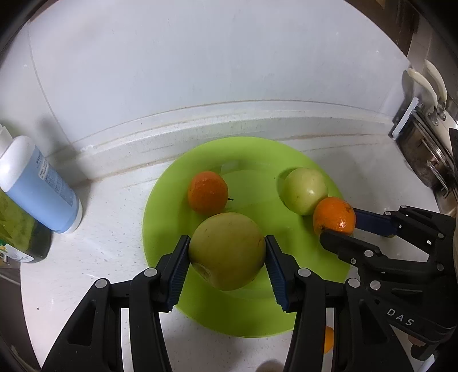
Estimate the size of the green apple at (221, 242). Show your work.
Physical size ≈ 4.5 cm
Edges: (201, 222), (255, 276)
Apparent size = √((255 - 201)² + (276 - 222)²) = 76 px
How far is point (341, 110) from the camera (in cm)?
23.9
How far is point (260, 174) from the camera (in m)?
0.204
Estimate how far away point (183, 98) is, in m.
0.169
